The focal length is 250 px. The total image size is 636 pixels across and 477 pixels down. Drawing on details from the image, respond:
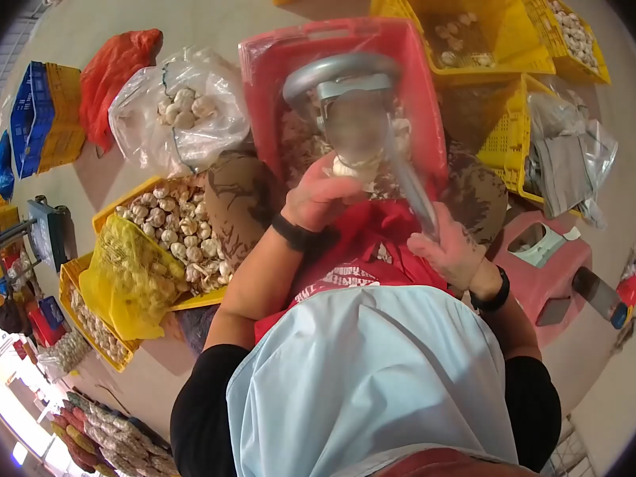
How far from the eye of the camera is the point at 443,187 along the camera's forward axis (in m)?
0.50

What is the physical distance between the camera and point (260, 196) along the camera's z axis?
0.35m

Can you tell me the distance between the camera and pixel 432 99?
433 millimetres

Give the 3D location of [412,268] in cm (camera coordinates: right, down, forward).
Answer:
(18.6, 5.9, 45.6)

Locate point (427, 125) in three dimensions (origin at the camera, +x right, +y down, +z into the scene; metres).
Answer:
(0.252, -0.259, 0.477)

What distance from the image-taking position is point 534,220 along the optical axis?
0.54 m

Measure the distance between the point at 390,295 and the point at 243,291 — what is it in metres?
0.19

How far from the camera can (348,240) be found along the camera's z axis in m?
0.48

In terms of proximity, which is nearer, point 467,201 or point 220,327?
point 220,327

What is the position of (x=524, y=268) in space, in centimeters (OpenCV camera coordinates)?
(57.6, 8.6, 49.9)

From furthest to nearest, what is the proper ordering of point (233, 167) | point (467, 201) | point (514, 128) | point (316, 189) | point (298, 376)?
point (514, 128) > point (467, 201) > point (233, 167) > point (316, 189) > point (298, 376)

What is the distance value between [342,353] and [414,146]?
565 mm

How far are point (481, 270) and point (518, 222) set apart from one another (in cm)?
51.9

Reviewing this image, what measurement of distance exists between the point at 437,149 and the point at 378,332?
0.46 m

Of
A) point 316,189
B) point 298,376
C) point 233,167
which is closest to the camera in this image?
point 298,376

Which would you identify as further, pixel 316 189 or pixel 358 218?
pixel 358 218

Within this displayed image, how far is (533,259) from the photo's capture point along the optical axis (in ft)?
1.55

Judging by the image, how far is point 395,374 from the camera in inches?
6.29

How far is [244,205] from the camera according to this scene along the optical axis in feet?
1.09

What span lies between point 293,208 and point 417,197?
0.15 m

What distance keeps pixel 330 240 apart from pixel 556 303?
62.4 centimetres

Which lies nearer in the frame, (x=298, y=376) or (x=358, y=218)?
(x=298, y=376)

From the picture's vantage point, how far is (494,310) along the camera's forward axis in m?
0.28
